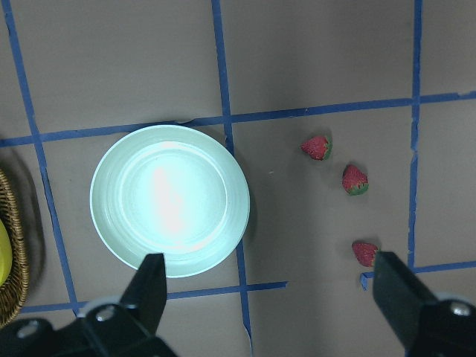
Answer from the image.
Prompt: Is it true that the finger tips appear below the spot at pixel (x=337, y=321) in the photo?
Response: No.

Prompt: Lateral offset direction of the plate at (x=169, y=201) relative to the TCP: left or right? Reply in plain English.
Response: I'm going with left.

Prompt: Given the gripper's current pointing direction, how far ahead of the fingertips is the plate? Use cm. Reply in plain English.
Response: About 28.7 centimeters along the axis.

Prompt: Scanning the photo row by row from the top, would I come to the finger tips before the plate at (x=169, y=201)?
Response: No.

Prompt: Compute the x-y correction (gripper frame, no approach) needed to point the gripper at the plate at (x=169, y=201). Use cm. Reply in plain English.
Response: It's 11.6 centimeters left and 5.3 centimeters down in the gripper's frame.

